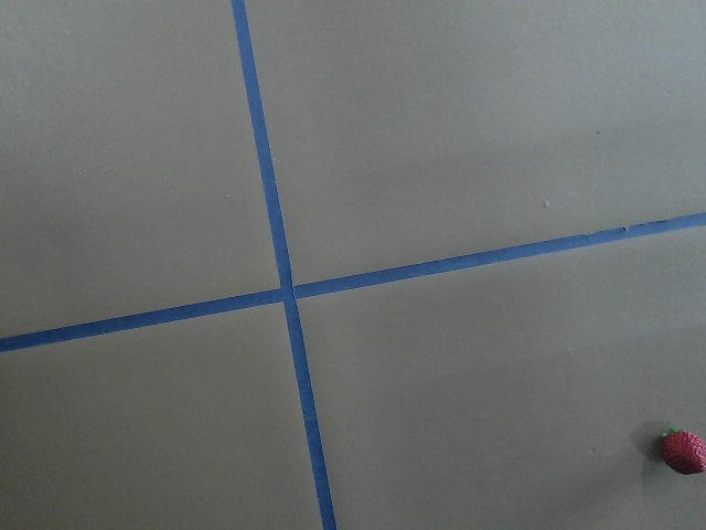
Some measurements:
[request] Range to pixel <263, 34>?
A. 32.6 inches
B. 15.2 inches
[reply] B
[request] Tell me how far into the scene pixel <285, 309> sits, measured from the camera.
A. 24.7 inches
B. 14.9 inches
[reply] B
[request] Report the depth value at pixel <530, 114>.
A. 15.7 inches
B. 24.5 inches
C. 38.4 inches
D. 10.0 inches
[reply] A
[request] Camera distance of pixel <541, 76>?
A. 32.1 inches
B. 15.8 inches
[reply] B
[request] Camera-to-pixel <235, 129> range?
A. 15.0 inches
B. 24.6 inches
[reply] A
